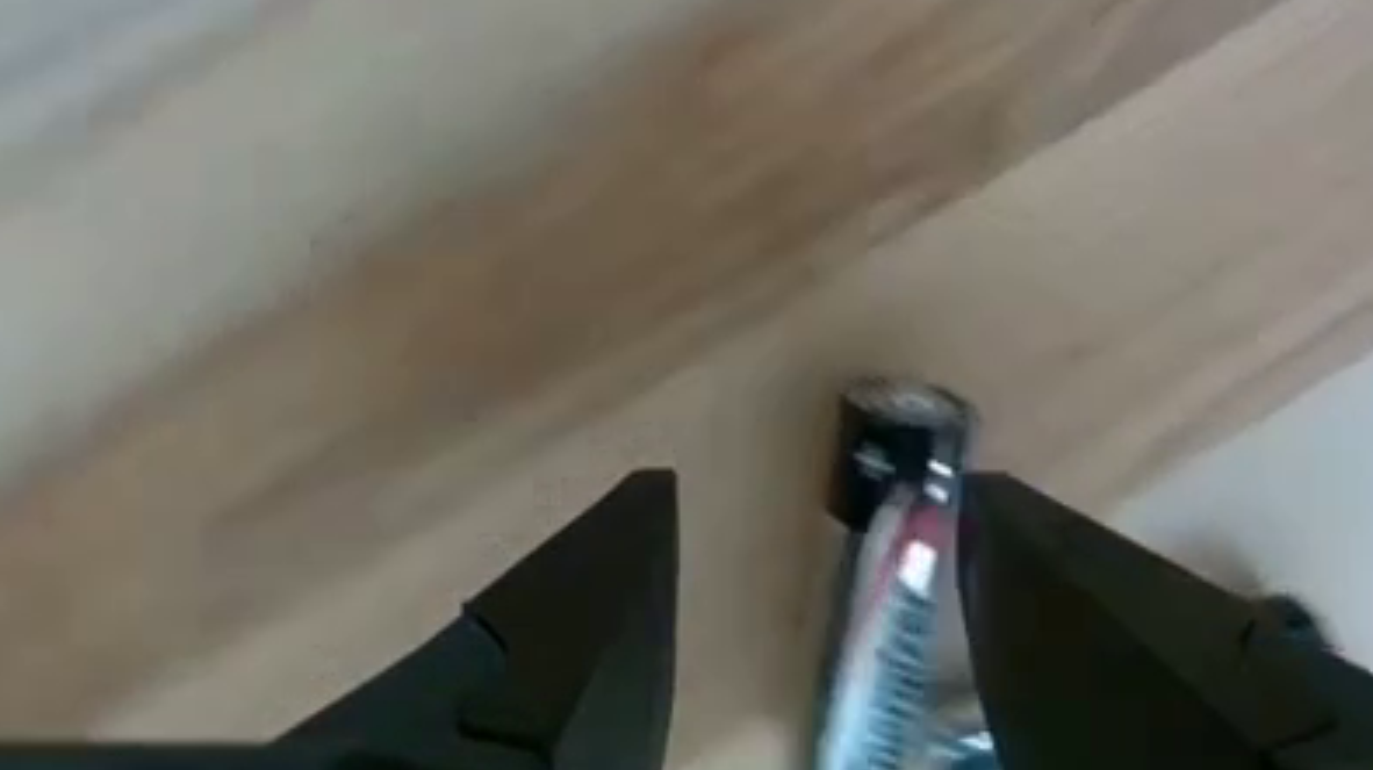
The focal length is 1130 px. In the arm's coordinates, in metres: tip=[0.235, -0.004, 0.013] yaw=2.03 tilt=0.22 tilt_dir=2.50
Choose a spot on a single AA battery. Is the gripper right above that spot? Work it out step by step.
Single AA battery: pixel (879, 607)
Where the gripper would land: (769, 469)
Offset right in the picture ≈ 0.012 m
Offset up in the picture ≈ -0.015 m
Picture right, in the arm's axes = (cos(yaw), sin(yaw)) = (cos(2.03), sin(2.03)) = (-0.443, 0.896)
Picture up, in the arm's axes = (-sin(yaw), cos(yaw)) = (-0.896, -0.443)
Move = offset right · picture right + offset up · picture up = 0.012 · (-0.443, 0.896) + (-0.015) · (-0.896, -0.443) = (0.008, 0.017) m
New position = tip + move = (0.235, -0.004) + (0.008, 0.017) = (0.243, 0.013) m
Length of the move = √(0.008² + 0.017²) = 0.019 m
Lined up (within 0.02 m)? 0.019 < 0.02, so yes
